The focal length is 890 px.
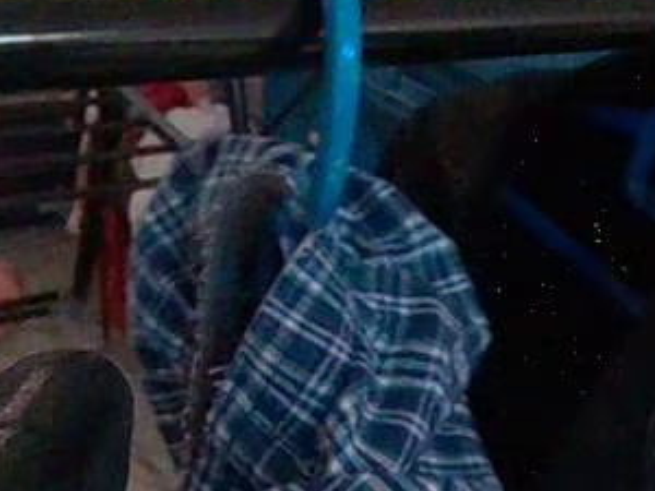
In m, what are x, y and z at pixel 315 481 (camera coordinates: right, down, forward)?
(-0.003, 0.059, 0.217)

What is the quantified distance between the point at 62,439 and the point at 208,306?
0.592ft

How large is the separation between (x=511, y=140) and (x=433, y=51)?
15.4 cm

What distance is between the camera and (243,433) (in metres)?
0.237

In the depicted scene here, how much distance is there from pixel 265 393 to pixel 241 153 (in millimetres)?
70

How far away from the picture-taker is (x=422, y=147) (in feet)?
1.303

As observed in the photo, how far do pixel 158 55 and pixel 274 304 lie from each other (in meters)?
0.066

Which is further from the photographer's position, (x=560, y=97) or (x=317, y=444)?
(x=560, y=97)

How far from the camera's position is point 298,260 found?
8.96 inches

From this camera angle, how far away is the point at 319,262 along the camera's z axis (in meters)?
0.229

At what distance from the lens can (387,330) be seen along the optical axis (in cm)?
25.2

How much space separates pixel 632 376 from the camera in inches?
12.20

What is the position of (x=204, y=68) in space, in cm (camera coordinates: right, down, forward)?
(-2.9, -4.1, 21.4)

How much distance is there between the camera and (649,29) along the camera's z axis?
0.276 metres

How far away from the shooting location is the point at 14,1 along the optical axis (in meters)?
0.189

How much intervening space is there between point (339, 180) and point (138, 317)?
11.0cm

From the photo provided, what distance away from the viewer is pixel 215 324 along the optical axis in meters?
0.260

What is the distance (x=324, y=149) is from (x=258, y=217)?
0.040 meters

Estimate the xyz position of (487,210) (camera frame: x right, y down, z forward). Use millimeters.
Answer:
(71, -15, 398)
